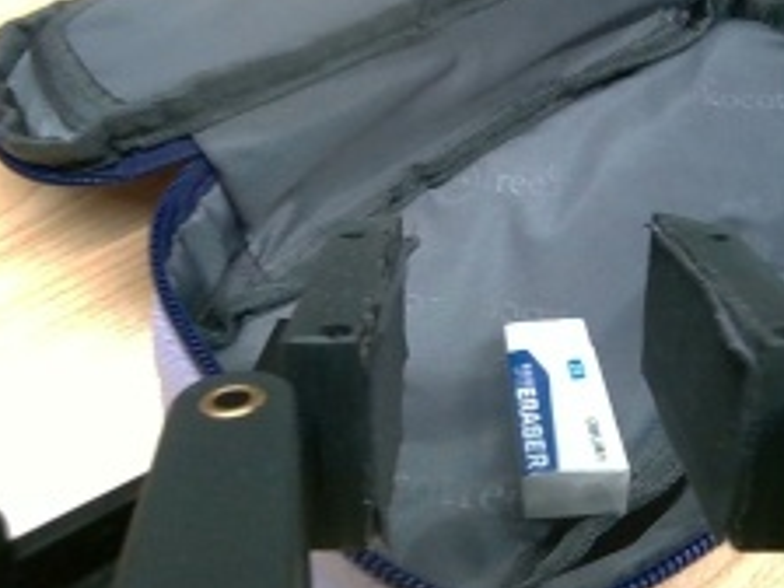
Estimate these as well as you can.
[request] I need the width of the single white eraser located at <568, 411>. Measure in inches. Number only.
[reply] 0.7
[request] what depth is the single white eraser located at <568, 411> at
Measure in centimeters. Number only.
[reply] 14.6
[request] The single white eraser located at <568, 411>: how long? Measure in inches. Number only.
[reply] 1.6
